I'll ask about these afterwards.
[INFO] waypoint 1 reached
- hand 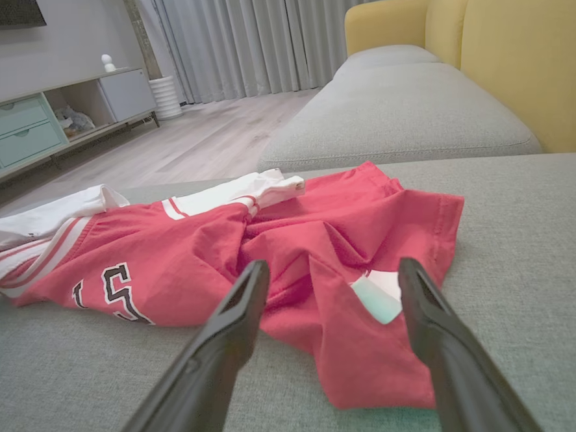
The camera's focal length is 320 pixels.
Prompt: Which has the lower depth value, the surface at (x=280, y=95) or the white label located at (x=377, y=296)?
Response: white label located at (x=377, y=296)

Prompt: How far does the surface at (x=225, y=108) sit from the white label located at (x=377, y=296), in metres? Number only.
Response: 3.47

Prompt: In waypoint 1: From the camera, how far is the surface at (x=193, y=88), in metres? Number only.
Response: 3.98

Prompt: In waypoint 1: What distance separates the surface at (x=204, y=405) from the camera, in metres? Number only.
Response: 0.06

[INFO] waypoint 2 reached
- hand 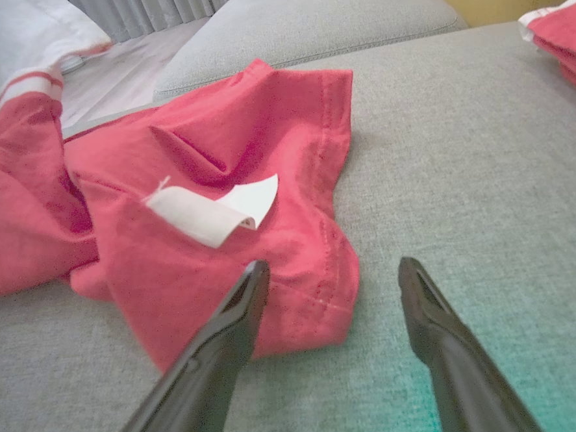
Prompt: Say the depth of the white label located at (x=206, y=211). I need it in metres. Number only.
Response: 0.11

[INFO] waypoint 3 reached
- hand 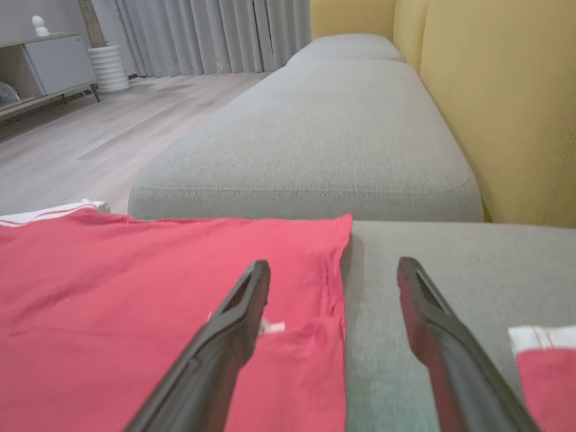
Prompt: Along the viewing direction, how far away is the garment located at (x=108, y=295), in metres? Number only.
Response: 0.24

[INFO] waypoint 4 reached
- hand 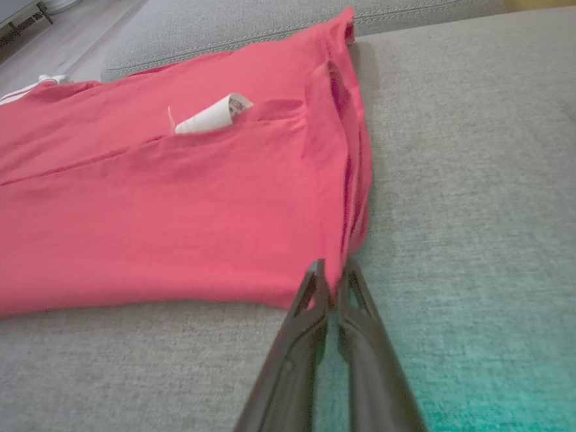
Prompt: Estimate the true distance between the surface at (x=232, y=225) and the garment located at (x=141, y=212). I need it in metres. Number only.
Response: 0.04

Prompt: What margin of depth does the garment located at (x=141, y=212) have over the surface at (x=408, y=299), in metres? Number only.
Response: 0.05

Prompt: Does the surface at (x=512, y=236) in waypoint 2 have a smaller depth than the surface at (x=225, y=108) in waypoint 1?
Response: yes

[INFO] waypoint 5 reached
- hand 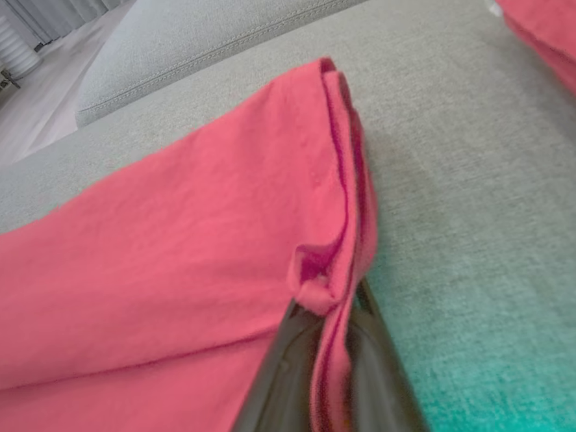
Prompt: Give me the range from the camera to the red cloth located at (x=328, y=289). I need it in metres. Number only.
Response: 0.08

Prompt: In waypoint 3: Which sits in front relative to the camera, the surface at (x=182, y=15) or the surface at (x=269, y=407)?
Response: surface at (x=269, y=407)

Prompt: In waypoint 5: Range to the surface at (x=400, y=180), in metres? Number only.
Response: 0.11

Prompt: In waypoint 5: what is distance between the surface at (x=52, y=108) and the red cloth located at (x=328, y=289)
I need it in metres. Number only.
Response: 2.24

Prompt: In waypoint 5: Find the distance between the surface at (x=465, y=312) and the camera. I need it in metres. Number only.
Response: 0.08

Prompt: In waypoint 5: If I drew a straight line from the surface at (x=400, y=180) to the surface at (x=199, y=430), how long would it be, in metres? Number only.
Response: 0.10

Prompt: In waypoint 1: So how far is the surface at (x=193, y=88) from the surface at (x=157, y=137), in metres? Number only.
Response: 1.52

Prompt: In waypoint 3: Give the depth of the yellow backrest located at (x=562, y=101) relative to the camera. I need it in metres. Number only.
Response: 0.33

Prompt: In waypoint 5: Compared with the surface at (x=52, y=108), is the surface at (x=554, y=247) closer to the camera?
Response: yes

